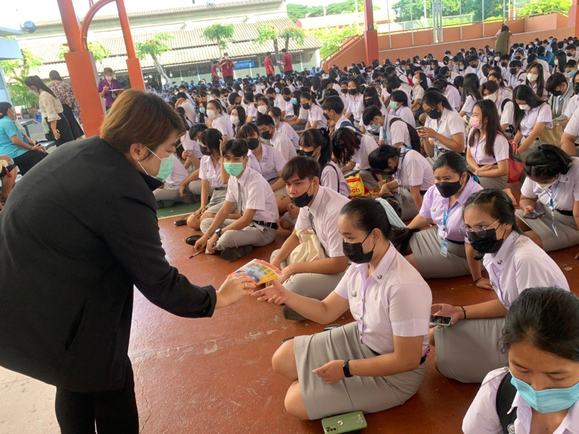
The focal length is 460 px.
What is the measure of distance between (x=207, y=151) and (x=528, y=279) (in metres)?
3.92

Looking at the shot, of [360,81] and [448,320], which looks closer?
[448,320]

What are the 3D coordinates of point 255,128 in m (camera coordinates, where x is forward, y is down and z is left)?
(5.60, -1.06, 0.40)

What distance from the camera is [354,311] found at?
93.5 inches

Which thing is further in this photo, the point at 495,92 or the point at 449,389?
the point at 495,92

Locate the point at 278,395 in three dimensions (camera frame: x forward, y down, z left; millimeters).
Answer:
(2626, 1007, 62)

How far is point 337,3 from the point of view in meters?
54.5

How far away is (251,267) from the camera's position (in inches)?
109

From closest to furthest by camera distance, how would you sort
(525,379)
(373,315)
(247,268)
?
(525,379), (373,315), (247,268)

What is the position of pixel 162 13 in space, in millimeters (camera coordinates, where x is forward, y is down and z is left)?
(31600, -13762, 8622)

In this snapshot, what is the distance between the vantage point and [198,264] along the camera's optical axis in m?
4.63

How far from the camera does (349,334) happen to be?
2.43 metres

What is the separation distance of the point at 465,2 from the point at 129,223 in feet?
140

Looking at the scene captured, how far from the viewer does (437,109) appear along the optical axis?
5.53 metres

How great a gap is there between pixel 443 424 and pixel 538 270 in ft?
2.85

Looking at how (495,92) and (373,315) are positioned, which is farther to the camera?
(495,92)

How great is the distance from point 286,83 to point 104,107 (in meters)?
6.28

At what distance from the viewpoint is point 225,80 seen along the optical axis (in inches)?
721

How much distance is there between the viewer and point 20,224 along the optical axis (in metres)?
1.59

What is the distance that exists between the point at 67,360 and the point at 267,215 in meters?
3.02

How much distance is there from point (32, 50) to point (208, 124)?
25719 mm

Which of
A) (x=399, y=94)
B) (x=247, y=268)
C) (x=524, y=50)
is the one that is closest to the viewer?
(x=247, y=268)

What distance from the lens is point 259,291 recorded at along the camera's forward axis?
2349mm
